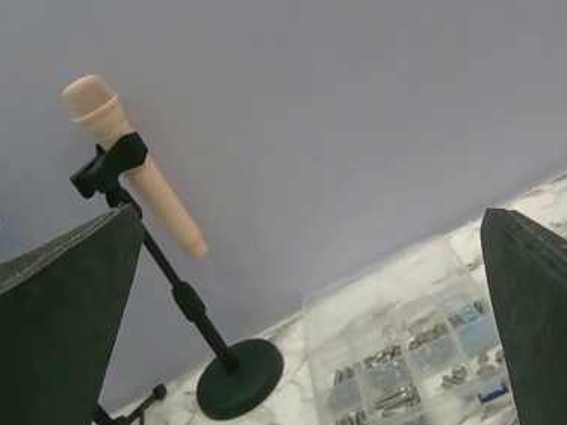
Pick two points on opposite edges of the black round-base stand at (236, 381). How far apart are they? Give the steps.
Physical size ~ 10.9 cm
Edge pixels: (202, 410), (278, 348)
Size in pixels = sqrt((278 - 202)**2 + (410 - 348)**2) = 98 px
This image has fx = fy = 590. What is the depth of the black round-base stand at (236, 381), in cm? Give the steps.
Depth = focal length * physical size / size in pixels = 590 * 10.9 / 98 = 65.6 cm
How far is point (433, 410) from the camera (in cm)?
54.8
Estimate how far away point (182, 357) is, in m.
0.763
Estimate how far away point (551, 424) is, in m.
0.103
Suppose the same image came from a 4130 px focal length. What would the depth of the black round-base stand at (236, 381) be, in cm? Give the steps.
Depth = focal length * physical size / size in pixels = 4130 * 10.9 / 98 = 459.4 cm
